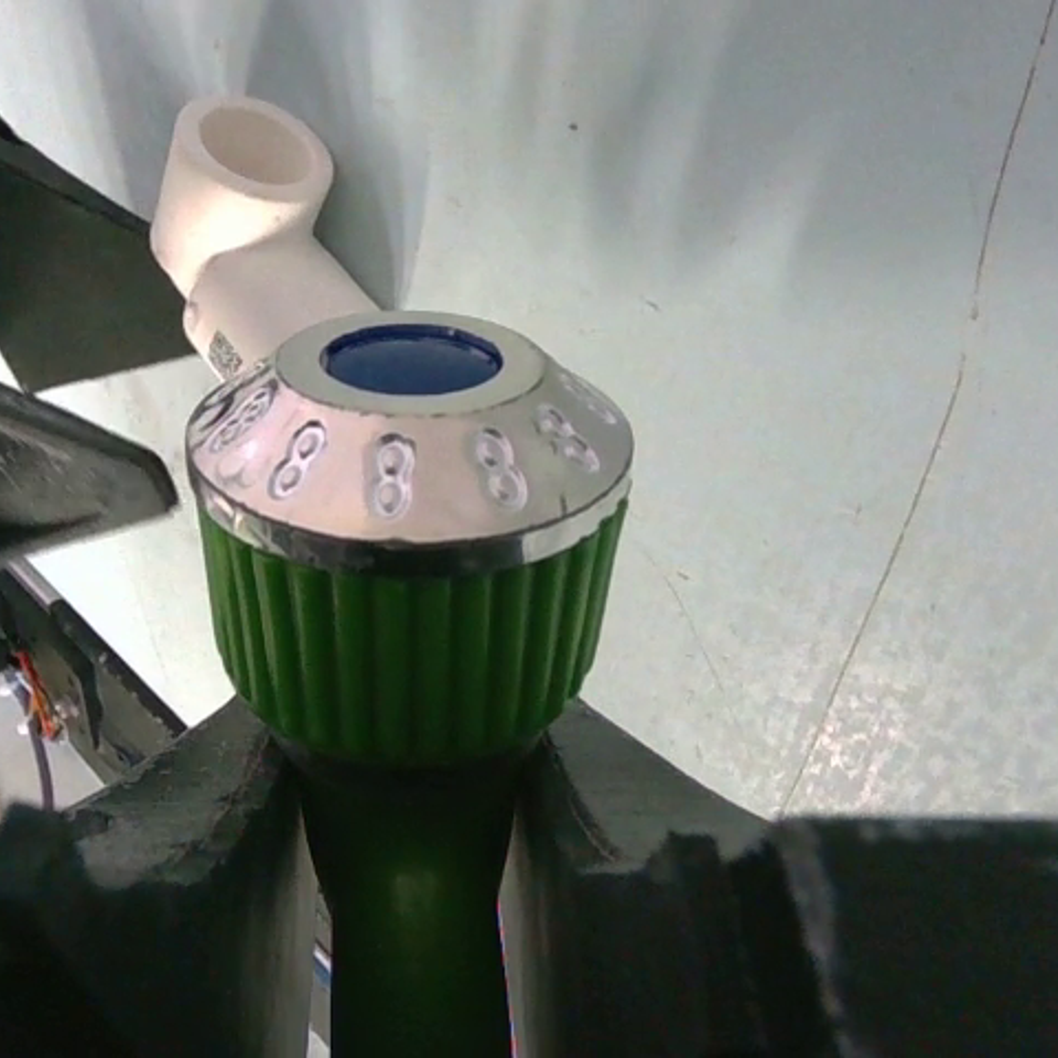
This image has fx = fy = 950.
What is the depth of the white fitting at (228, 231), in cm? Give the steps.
Real size ≈ 4.1 cm
Opposite edges: (158, 260), (328, 191)
Size in the image = √((328 - 158)² + (260 - 191)²) = 183 px
Depth = focal length × real size / size in the image = 950 × 4.1 / 183 = 21.3 cm
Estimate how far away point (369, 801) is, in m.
0.09
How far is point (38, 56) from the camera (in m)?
0.28
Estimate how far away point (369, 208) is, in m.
0.21
